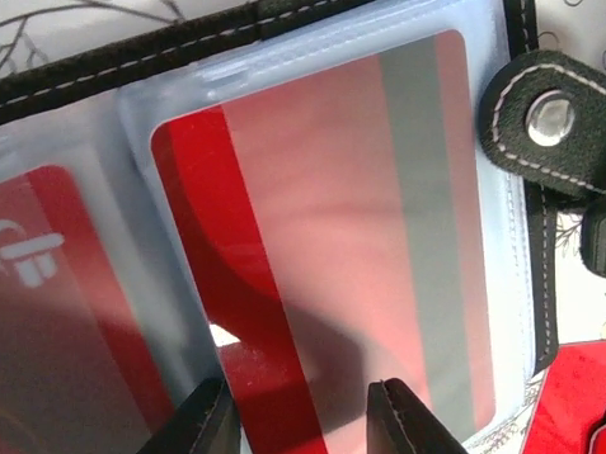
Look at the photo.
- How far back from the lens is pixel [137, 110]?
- ~71 mm
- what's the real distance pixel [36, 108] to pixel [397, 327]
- ~69 mm
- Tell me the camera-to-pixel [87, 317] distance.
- ~78 mm
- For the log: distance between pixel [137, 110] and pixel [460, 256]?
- ~64 mm
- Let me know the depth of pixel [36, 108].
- ~70 mm
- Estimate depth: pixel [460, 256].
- ~104 mm
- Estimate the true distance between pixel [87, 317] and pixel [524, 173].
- ~77 mm
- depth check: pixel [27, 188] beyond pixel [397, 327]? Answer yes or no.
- No
